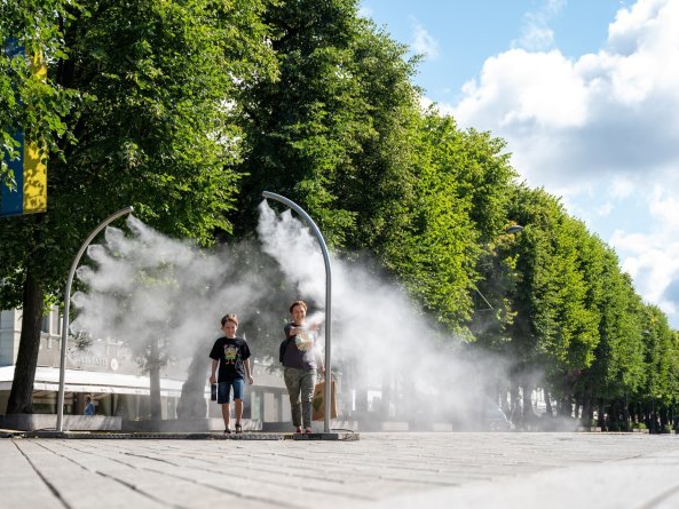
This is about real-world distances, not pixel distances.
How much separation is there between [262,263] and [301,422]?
12607mm

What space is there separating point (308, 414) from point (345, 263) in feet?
52.6

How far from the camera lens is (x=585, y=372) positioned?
66.9m

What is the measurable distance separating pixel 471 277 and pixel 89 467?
131ft

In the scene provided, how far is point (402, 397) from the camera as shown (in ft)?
159

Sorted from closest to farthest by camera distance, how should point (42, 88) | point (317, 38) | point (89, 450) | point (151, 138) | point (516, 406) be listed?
1. point (89, 450)
2. point (42, 88)
3. point (151, 138)
4. point (317, 38)
5. point (516, 406)

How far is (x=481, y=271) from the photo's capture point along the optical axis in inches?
1918

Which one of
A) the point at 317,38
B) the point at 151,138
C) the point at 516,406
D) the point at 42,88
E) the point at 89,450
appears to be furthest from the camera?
the point at 516,406

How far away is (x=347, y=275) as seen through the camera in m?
33.5

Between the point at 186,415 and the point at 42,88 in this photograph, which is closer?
the point at 42,88

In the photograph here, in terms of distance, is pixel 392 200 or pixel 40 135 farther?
pixel 392 200

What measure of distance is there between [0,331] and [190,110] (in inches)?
956

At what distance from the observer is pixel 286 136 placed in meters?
30.4

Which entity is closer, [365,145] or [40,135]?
[40,135]

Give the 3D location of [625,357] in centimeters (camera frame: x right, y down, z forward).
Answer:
(1997, 719, 7121)

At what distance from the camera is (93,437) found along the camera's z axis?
17.0 metres

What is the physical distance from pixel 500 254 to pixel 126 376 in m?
18.9

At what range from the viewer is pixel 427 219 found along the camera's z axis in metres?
38.1

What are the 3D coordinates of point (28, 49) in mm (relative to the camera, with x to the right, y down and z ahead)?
(-5056, -3328, 16686)

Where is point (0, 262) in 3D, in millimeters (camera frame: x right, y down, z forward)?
(-7354, 174, 22307)

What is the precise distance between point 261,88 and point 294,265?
6273 millimetres

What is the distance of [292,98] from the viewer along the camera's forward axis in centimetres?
3189

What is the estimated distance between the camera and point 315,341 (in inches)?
685
